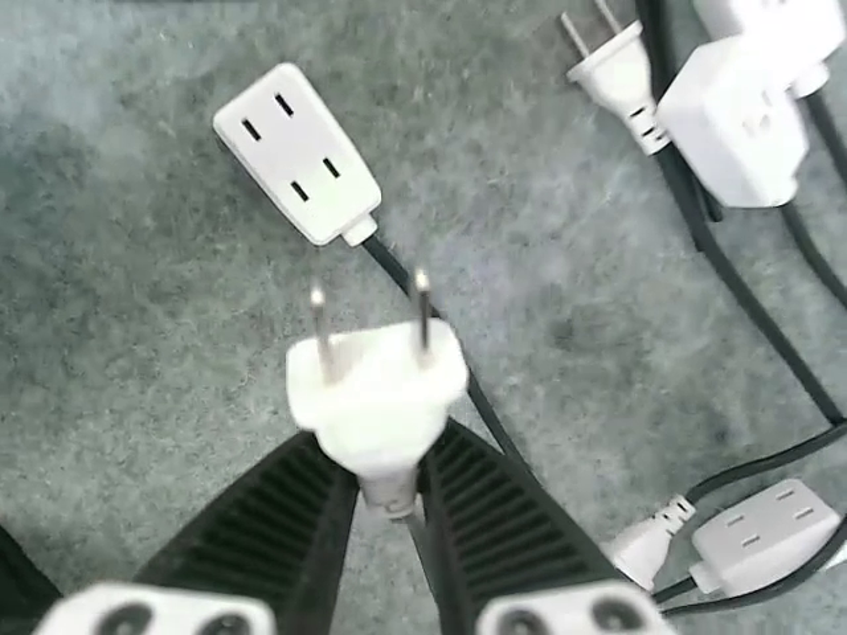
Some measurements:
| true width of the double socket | 2.9 cm |
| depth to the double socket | 17.3 cm |
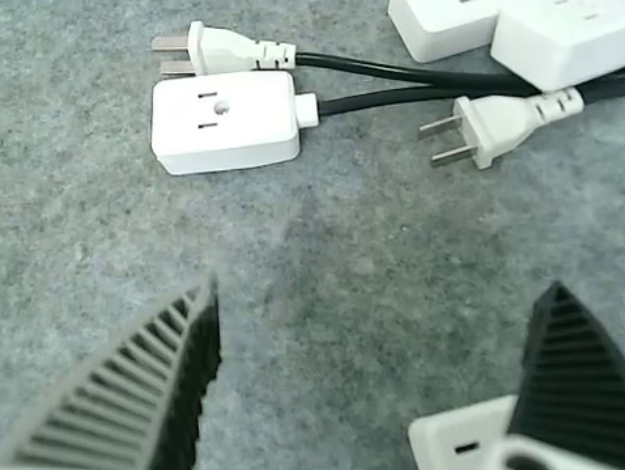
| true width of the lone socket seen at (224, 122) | 3.2 cm |
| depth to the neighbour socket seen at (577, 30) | 18.1 cm |
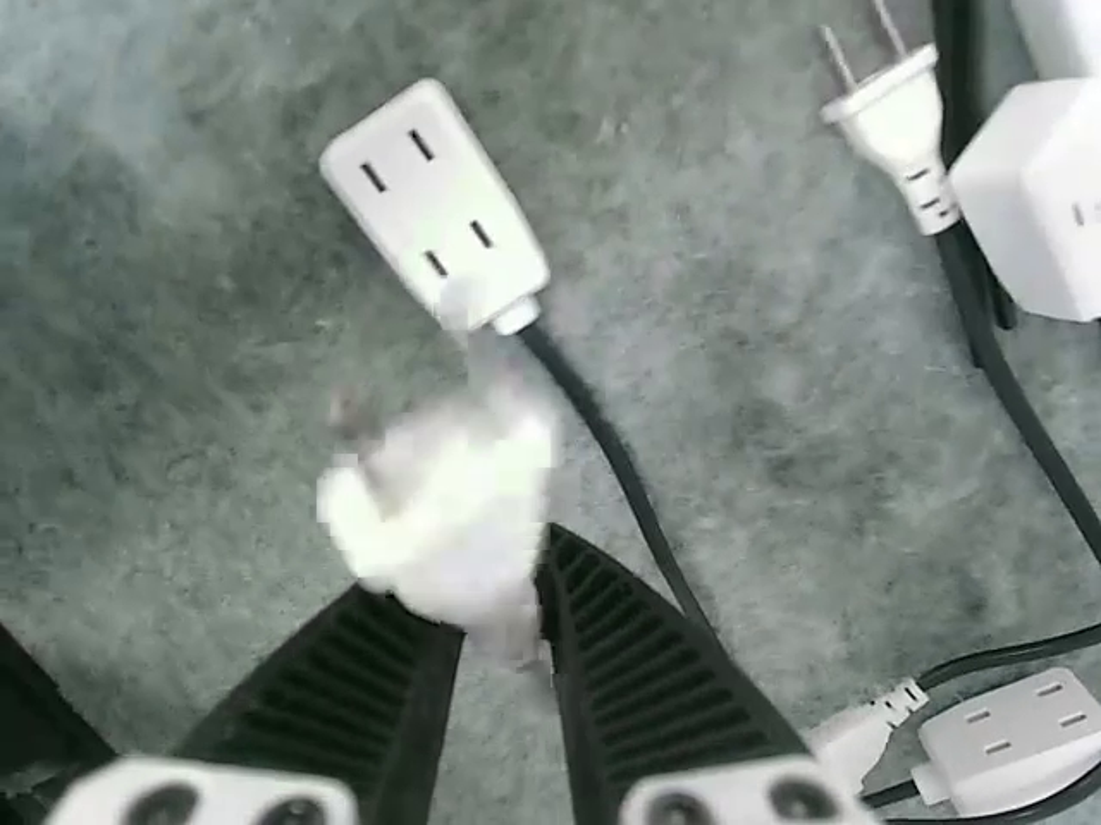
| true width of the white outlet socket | 3.0 cm |
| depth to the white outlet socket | 16.0 cm |
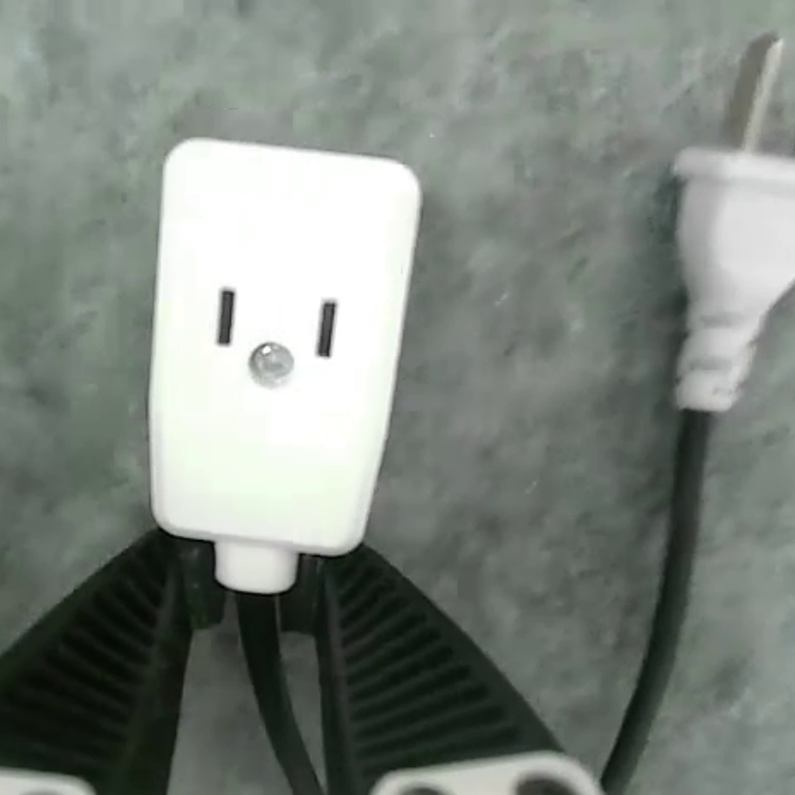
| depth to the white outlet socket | 9.6 cm |
